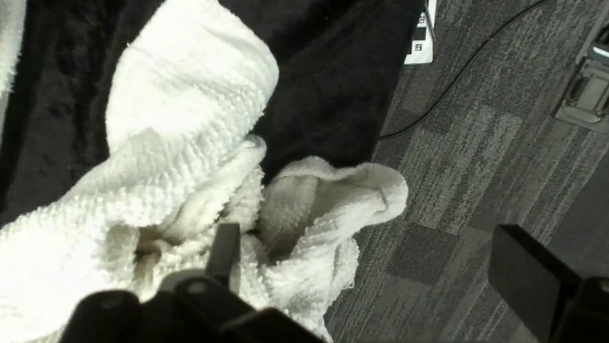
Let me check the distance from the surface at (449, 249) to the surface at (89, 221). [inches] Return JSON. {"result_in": 52.9}
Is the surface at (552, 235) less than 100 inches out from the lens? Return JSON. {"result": true}
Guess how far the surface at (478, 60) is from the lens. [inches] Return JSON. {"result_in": 45.9}
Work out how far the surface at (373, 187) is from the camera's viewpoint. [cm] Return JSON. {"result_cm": 22.7}
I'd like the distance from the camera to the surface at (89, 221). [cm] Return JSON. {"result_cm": 17.8}
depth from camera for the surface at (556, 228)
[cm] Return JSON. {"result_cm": 139.8}
